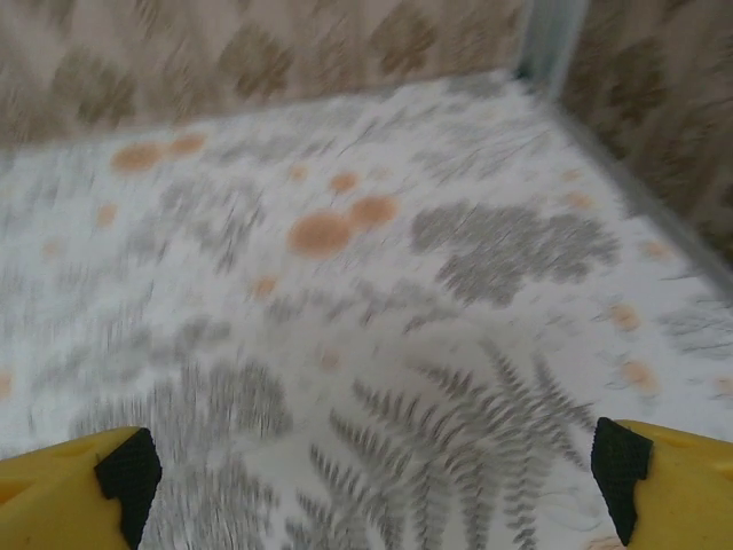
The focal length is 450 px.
### I'm wondering how far point column 326, row 237 is from point column 553, row 417. (Unit: inches)
6.7 inches

### Depth check: is point column 540, row 492 in front of point column 695, row 31 from the camera's point of view? Answer yes or no.
yes

### Okay, point column 553, row 417 versus point column 326, row 237: which one's closer to the camera?
point column 553, row 417

### Could you tell me how far apart point column 540, row 492 and point column 211, row 190 really are? (Unit: inches)
11.1 inches

### If I'm looking through this camera, how far away is point column 211, row 190? (Unit: inches)
13.0 inches

### I need to know which is nearer the camera, point column 668, row 104 or point column 568, row 28.
point column 668, row 104

